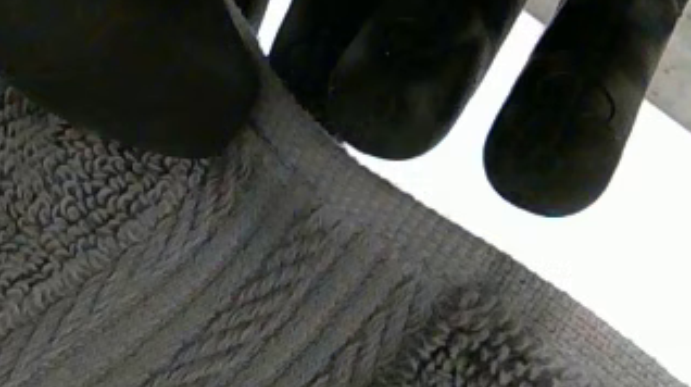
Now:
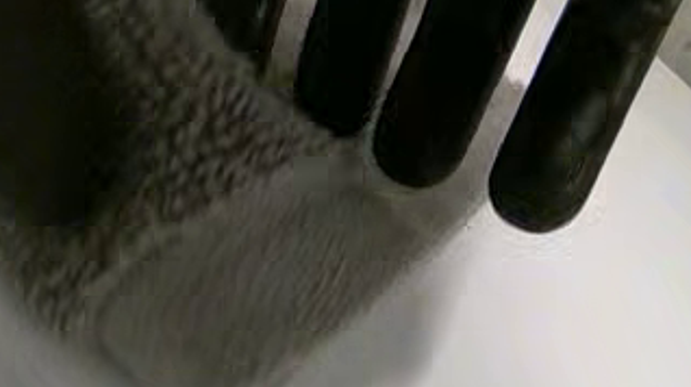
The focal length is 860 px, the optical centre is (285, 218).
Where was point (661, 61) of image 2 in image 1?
out of view
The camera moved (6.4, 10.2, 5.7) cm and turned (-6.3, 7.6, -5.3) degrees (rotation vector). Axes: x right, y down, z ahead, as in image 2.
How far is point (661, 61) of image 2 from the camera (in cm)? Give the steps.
Match in image 1: out of view, so can't triangulate
Estimated depth ≈ 56.0 cm
